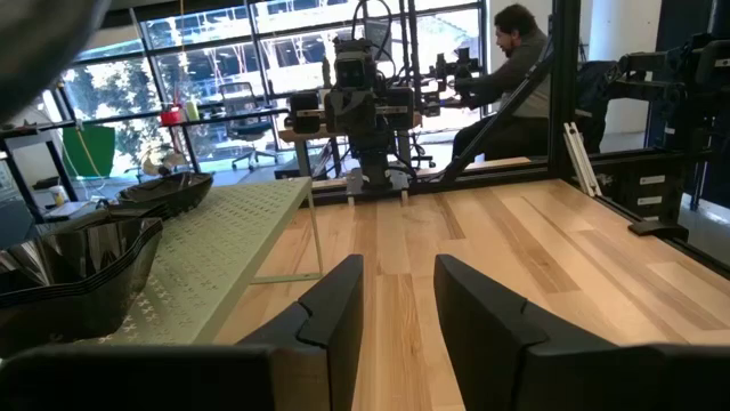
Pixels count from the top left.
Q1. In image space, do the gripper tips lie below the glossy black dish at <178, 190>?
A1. Yes.

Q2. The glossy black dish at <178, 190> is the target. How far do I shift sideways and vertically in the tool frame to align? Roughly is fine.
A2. Left by 20 centimetres, down by 5 centimetres.

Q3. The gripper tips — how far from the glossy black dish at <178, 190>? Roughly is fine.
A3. 32 centimetres.

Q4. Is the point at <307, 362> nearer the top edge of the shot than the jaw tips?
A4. No.

